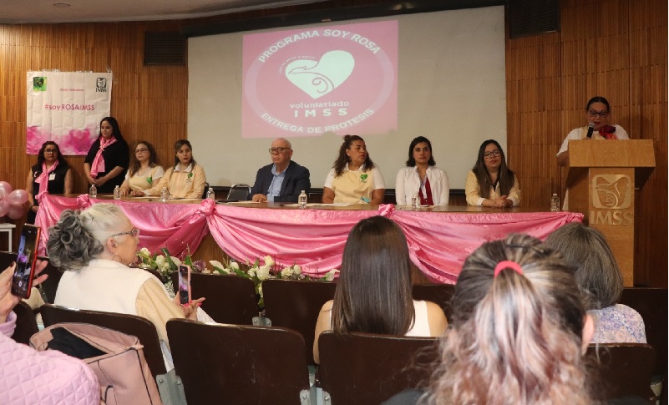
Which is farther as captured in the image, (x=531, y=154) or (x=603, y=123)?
(x=531, y=154)

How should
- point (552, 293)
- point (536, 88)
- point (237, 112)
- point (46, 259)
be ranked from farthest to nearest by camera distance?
point (237, 112) > point (536, 88) > point (46, 259) > point (552, 293)

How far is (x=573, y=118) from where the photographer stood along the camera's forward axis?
6.14 metres

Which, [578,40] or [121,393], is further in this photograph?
[578,40]

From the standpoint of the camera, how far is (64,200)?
18.9 ft

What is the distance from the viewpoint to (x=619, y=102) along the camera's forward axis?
5.88 m

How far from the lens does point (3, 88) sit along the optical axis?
8383 millimetres

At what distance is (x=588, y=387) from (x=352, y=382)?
857mm

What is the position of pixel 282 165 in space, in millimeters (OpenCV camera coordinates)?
(-459, -326, 6000)

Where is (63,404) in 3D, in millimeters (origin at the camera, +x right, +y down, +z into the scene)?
(-537, 400, 1340)

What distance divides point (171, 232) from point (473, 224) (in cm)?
229

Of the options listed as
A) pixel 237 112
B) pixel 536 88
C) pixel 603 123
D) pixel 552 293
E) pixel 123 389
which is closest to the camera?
pixel 552 293

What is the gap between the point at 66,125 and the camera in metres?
8.30

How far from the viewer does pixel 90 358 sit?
154cm

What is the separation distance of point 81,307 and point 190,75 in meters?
6.11

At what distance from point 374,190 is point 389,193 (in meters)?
1.15

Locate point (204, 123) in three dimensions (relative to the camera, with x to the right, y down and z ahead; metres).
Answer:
(-1.53, -0.93, 7.97)

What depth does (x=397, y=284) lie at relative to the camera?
1.88 metres

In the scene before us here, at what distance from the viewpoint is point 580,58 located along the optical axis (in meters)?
6.10

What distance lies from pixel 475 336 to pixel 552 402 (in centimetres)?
14

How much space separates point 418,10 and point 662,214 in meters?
2.96

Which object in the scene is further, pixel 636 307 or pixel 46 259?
pixel 46 259

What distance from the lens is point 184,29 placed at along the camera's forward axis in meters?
7.95
